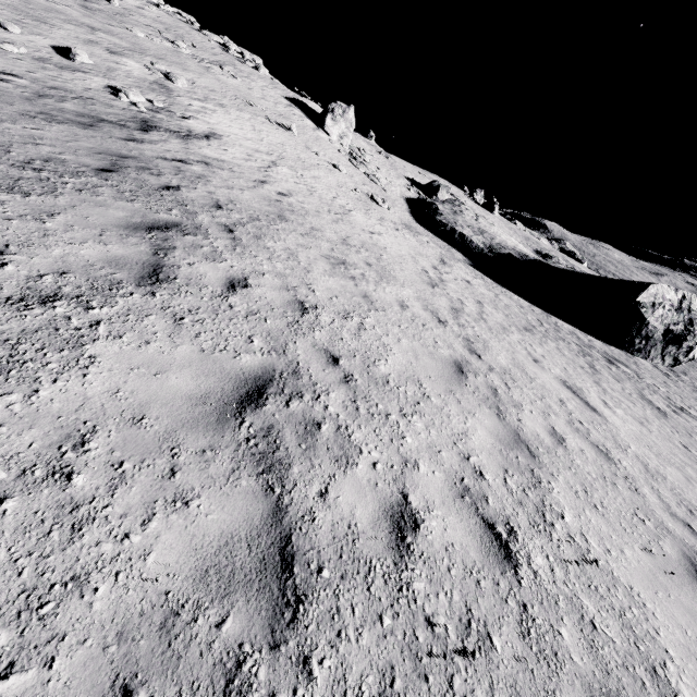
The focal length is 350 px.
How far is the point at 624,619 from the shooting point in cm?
323

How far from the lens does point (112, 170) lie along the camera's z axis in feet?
24.1

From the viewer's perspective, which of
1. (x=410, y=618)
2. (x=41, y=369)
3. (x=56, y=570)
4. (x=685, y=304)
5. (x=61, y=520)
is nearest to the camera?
(x=56, y=570)

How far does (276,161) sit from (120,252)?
593 inches

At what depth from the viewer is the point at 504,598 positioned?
2898 millimetres

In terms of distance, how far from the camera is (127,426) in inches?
112

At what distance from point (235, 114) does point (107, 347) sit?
22.6m

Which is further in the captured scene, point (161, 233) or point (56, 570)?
point (161, 233)

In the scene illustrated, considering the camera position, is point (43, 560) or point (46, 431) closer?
point (43, 560)

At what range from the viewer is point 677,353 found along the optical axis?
25109mm

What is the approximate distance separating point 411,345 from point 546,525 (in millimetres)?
3411

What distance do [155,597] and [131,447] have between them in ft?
3.66

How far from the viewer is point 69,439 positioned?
259cm

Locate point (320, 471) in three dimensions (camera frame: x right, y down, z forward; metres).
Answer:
(-0.26, 1.14, 3.23)

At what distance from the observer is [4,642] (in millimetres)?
1702

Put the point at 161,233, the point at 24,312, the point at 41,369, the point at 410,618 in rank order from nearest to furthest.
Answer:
the point at 410,618, the point at 41,369, the point at 24,312, the point at 161,233

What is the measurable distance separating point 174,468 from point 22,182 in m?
5.78

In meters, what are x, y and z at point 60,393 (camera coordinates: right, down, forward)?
(-2.35, 0.37, 2.85)

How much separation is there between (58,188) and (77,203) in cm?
54

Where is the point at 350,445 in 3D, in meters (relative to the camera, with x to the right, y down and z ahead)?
(0.02, 1.01, 3.62)

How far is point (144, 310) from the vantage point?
4086mm

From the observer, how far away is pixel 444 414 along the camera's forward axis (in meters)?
4.91

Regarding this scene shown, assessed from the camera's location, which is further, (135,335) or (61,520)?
(135,335)
